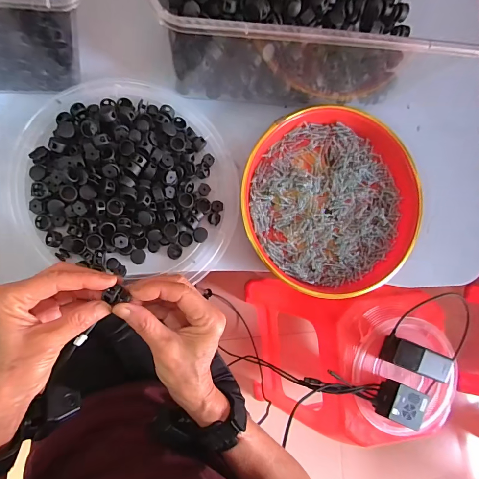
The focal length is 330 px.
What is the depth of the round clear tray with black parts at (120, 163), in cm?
34.9
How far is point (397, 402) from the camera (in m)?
0.64
